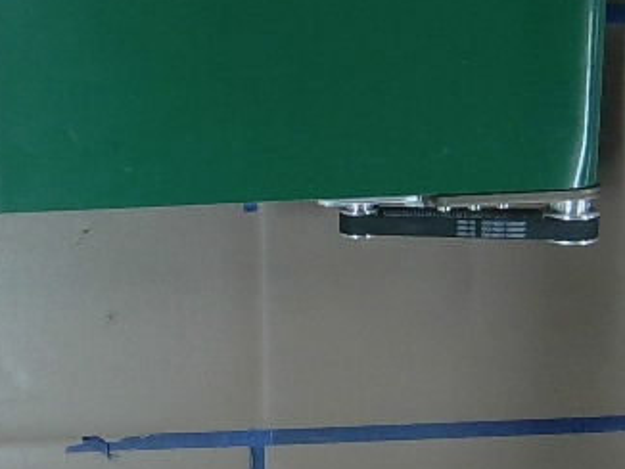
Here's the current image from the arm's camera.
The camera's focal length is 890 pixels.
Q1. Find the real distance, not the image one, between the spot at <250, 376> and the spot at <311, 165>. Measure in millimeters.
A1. 159 millimeters.

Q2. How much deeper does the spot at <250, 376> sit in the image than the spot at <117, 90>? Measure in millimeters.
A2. 121 millimeters.

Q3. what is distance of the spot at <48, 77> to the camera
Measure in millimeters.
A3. 392 millimeters.

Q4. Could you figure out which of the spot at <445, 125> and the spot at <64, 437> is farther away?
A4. The spot at <64, 437>.

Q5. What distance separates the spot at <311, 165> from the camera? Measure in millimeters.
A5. 415 millimeters.

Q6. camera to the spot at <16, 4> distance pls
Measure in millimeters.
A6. 383 millimeters.

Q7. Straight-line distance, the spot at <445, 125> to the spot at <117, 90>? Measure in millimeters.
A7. 152 millimeters.

